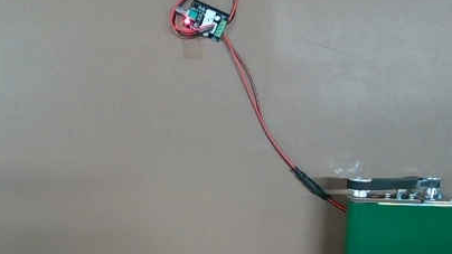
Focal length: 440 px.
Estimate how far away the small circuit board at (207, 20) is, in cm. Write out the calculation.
Real size ≈ 4.9 cm
Opposite edges: (187, 11), (223, 28)
Size in pixels = √((223 − 187)² + (28 − 11)²) = 40 px
Distance from the camera = focal length × real size / size in pixels = 440 × 4.9 / 40 = 53.9 cm
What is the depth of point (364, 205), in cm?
50.0
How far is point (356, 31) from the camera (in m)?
0.538
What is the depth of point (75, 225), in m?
0.574
